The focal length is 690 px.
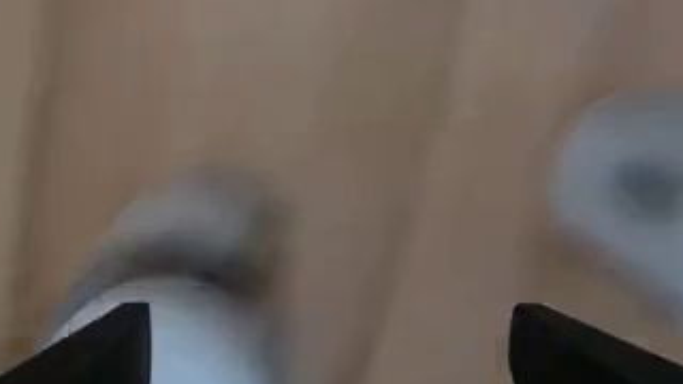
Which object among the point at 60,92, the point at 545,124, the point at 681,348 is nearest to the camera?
the point at 60,92

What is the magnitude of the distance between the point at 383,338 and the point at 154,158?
11.0 cm

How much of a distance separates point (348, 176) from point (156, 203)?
7.0 centimetres

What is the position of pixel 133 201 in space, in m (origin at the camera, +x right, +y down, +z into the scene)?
(-0.075, 0.004, 0.243)

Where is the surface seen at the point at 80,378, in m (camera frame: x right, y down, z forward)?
(-0.029, 0.021, 0.073)

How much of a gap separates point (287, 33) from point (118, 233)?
0.093 meters

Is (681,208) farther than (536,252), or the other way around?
(536,252)

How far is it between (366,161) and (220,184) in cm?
5.3

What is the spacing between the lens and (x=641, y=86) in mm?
255

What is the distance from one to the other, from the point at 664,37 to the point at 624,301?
0.323ft

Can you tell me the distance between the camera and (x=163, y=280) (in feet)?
0.511

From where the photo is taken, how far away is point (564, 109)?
0.831ft

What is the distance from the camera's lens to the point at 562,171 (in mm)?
256

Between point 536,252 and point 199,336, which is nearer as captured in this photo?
point 199,336

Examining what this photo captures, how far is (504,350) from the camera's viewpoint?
0.273 m

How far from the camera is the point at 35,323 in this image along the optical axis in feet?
0.819

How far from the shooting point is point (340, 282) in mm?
259

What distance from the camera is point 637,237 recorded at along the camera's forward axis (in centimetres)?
19.9

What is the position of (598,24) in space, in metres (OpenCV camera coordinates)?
(0.087, -0.057, 0.247)

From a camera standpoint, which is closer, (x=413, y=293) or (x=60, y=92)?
(x=60, y=92)

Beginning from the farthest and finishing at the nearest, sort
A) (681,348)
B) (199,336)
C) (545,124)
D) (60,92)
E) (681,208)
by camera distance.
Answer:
1. (681,348)
2. (545,124)
3. (60,92)
4. (681,208)
5. (199,336)

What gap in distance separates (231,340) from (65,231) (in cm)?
12.4

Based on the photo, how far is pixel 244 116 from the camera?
0.789ft
